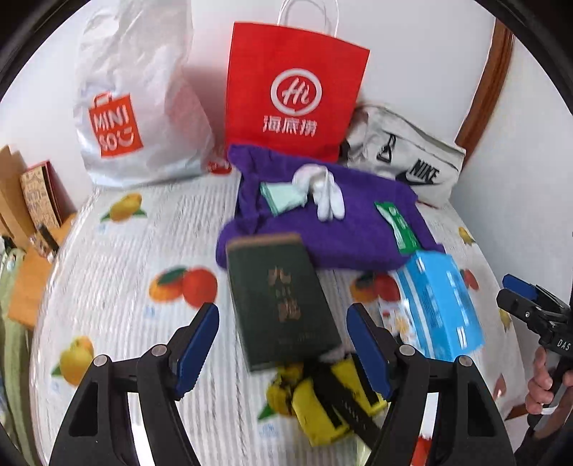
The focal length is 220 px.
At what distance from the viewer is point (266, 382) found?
0.615 feet

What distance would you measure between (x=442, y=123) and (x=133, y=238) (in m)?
0.826

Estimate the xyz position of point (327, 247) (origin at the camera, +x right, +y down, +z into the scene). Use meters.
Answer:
(0.053, -0.002, 0.259)

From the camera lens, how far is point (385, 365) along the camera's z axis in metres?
0.067

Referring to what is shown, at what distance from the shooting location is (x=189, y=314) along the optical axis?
21.5 cm

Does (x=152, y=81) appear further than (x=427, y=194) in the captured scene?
No

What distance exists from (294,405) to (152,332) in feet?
0.524

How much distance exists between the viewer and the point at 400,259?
27.6 cm

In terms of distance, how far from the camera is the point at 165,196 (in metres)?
0.312

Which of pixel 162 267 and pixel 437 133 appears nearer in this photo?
pixel 162 267

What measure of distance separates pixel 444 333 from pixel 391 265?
12.6cm

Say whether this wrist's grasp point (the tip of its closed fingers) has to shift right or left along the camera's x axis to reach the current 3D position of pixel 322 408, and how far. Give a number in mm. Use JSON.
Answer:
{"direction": "right", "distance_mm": 36}

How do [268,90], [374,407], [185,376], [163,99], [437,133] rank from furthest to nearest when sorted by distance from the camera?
[437,133]
[268,90]
[163,99]
[374,407]
[185,376]

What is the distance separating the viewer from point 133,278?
0.222 meters

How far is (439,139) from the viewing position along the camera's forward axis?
368mm

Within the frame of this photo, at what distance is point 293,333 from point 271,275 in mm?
54

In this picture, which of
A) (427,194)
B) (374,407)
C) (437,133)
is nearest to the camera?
(374,407)

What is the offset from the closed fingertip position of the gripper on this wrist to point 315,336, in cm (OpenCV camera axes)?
(2.6, 3.4, 3.3)

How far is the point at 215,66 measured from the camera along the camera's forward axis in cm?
30.9

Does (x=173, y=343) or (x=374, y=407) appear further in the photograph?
(x=374, y=407)

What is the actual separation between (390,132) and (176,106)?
0.390 metres

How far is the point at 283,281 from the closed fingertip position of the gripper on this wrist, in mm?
59

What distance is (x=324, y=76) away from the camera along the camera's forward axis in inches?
10.85

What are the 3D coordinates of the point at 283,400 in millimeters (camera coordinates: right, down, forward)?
(0, 146, 177)

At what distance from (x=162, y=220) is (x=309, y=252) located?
0.695ft

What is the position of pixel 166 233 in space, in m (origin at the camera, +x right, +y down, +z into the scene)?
(-0.159, -0.021, 0.271)

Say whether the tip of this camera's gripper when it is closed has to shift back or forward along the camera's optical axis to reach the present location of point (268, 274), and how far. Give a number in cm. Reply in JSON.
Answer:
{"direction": "forward", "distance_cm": 6.0}
